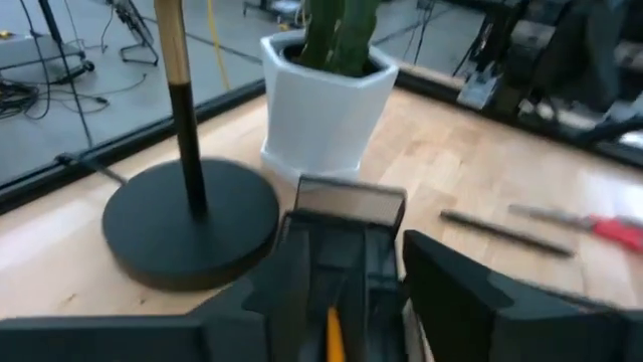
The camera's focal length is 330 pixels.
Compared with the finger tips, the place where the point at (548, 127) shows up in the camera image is higher.
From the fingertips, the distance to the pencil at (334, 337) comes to 12.5 cm.
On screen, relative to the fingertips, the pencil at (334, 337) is lower.
